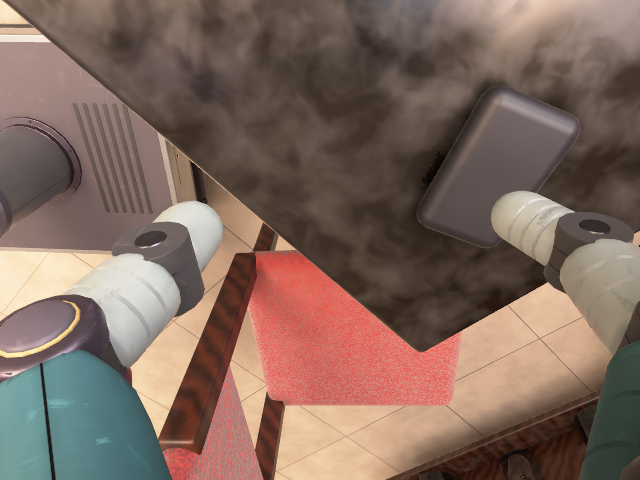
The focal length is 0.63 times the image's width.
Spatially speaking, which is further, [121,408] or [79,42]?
[79,42]

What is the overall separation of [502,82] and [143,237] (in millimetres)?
312

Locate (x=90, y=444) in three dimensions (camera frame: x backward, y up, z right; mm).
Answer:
(-91, -46, -51)

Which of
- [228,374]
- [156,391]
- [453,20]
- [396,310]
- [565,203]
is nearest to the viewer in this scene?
[453,20]

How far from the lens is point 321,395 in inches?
40.61

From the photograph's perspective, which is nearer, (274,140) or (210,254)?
(210,254)

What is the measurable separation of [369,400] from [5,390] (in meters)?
1.015

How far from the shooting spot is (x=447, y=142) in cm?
37.1

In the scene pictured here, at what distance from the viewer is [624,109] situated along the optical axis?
0.346m

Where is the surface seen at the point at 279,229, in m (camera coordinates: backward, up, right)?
(-0.432, 0.011, -0.043)

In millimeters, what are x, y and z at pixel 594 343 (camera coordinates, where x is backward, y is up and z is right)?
(-1536, -390, 1035)

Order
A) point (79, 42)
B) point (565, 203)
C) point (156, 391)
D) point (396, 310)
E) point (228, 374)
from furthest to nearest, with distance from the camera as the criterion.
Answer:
point (156, 391) > point (228, 374) > point (396, 310) > point (565, 203) > point (79, 42)

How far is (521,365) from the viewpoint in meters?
1.623

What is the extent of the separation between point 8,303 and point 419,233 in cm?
180.9

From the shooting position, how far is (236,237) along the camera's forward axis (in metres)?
1.378

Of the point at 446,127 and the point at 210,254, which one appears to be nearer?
the point at 210,254

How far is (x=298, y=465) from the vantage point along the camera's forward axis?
2.120 meters

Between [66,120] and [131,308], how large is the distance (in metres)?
0.953

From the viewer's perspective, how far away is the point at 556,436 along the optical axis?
1.563 meters

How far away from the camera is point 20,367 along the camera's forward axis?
112 mm

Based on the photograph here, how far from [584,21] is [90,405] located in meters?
0.396

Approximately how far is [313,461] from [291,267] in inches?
65.58

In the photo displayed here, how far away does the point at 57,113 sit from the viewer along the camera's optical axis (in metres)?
0.897
